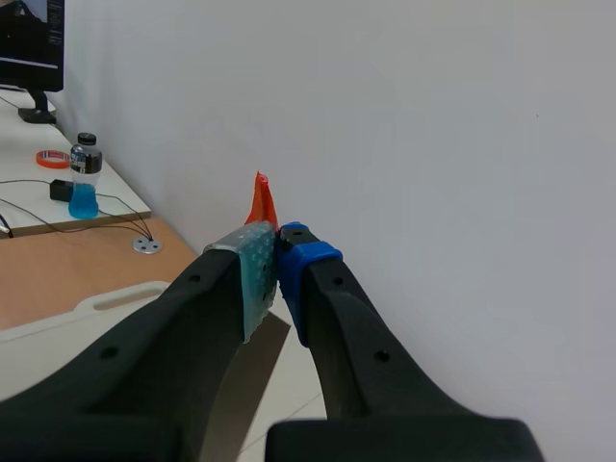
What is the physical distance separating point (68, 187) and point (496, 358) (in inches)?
42.11

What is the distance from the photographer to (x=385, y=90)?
1.955ft

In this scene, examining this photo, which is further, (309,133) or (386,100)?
(309,133)

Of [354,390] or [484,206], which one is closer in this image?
[354,390]

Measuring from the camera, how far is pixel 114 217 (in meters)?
1.022

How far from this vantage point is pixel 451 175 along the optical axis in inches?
21.81

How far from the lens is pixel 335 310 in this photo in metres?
0.080

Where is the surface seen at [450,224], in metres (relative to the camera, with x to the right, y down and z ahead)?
(0.207, -0.006, 0.568)

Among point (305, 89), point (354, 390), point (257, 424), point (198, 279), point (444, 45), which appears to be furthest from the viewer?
point (305, 89)

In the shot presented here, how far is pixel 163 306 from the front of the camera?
77mm

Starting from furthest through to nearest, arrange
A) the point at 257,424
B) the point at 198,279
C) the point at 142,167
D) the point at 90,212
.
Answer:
the point at 142,167 > the point at 90,212 > the point at 257,424 > the point at 198,279

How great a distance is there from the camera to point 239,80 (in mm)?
799

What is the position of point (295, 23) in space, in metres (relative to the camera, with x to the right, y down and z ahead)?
(-0.034, -0.375, 0.683)

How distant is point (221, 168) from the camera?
0.888 m

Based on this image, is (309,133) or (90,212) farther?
(90,212)

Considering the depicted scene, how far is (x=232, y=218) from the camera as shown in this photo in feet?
2.940

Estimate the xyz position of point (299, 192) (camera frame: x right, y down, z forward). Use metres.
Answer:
(-0.027, -0.073, 0.747)

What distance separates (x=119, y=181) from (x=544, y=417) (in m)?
1.229

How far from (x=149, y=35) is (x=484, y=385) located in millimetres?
1099

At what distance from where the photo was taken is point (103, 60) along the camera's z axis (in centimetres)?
115.9

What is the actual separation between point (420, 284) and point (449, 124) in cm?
25.4

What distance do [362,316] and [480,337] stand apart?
1.859ft

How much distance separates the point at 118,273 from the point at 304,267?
89.3 centimetres
